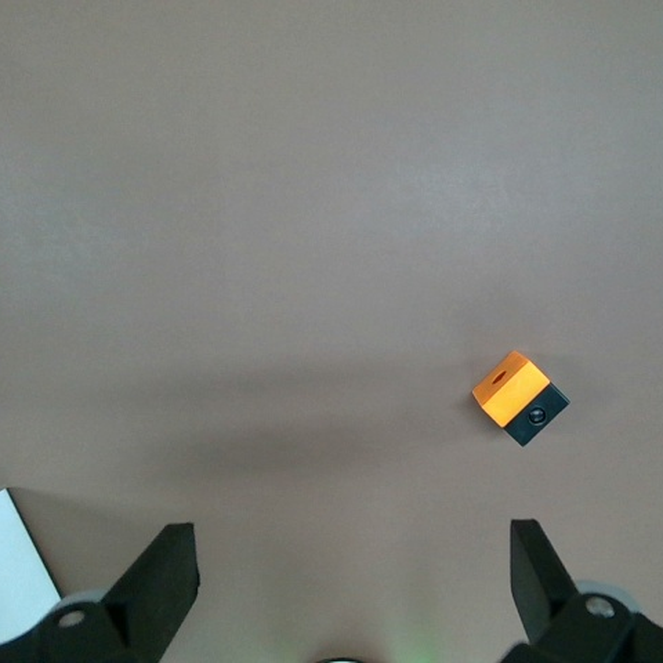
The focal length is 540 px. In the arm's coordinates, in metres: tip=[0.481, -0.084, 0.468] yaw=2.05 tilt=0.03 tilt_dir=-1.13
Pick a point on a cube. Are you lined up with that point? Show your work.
Cube: at (518, 397)
Going straight down, the gripper lands at: (387, 338)
Error right in the picture ≈ 0.140 m
Error up in the picture ≈ -0.055 m
Picture right, in the arm's axes = (cos(yaw), sin(yaw)) = (cos(2.05), sin(2.05)) = (-0.461, 0.887)
Picture up, in the arm's axes = (-sin(yaw), cos(yaw)) = (-0.887, -0.461)
Move = error right × picture right + error up × picture up = 0.140 × (-0.461, 0.887) + (-0.055) × (-0.887, -0.461) = (-0.016, 0.150) m
Target = tip + move = (0.481, -0.084) + (-0.016, 0.150) = (0.465, 0.066) m
Length of the move = √((-0.016)² + 0.150²) = 0.151 m
Lined up (within 0.02 m)? 0.151 ≥ 0.02, so no
